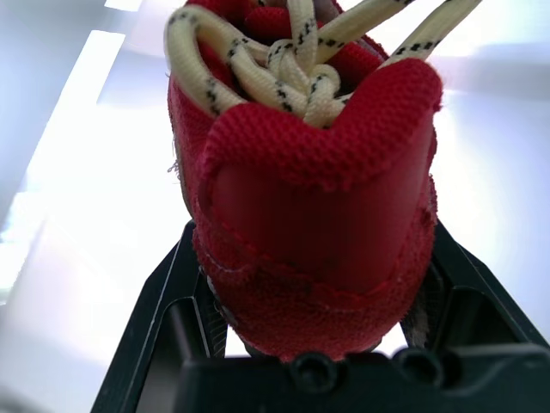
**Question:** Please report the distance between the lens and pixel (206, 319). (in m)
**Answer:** 0.070

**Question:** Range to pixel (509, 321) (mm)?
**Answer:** 61

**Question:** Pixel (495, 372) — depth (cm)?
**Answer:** 5.6

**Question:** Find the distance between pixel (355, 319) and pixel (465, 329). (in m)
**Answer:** 0.022

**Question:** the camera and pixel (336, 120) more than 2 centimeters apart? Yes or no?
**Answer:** yes

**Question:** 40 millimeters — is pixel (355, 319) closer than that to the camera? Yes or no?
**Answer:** no

